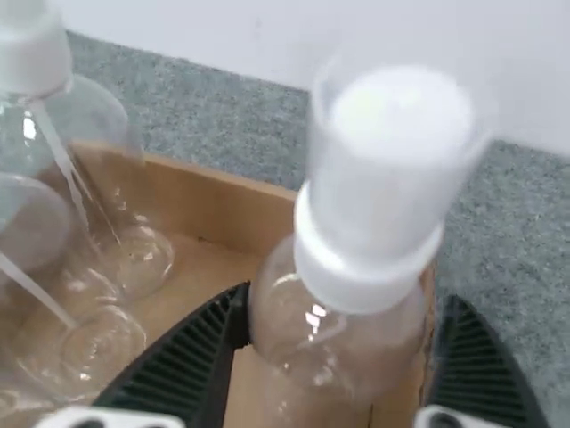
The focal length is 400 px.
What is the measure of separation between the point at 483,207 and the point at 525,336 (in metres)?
0.082

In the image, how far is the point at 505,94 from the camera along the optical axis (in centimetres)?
25.7

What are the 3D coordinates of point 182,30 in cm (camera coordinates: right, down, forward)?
(-8.6, -14.2, 31.1)

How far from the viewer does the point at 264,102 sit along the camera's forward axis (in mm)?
301

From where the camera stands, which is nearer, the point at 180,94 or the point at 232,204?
the point at 232,204

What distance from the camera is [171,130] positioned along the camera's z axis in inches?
11.12

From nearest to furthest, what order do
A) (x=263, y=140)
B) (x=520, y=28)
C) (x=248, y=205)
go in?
1. (x=248, y=205)
2. (x=520, y=28)
3. (x=263, y=140)

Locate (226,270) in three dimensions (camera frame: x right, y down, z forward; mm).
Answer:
(-34, 28, 204)

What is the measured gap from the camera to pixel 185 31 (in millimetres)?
310

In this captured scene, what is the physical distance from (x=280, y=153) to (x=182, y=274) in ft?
0.360

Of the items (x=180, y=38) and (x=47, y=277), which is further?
(x=180, y=38)

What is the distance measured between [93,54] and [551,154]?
361 millimetres

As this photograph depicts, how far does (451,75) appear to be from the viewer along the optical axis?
0.258 meters

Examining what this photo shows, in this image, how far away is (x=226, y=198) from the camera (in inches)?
7.07

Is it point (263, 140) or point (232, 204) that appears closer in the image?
point (232, 204)

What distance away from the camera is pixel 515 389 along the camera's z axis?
81 millimetres

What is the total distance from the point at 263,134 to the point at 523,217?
0.176 meters

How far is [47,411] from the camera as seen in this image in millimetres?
164

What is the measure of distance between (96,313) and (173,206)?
0.200ft

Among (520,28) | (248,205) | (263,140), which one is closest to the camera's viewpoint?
(248,205)

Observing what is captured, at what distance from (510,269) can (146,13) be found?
311 mm

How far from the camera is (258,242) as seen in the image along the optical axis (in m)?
0.197

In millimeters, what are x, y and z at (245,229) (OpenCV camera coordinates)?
(-23, 7, 191)
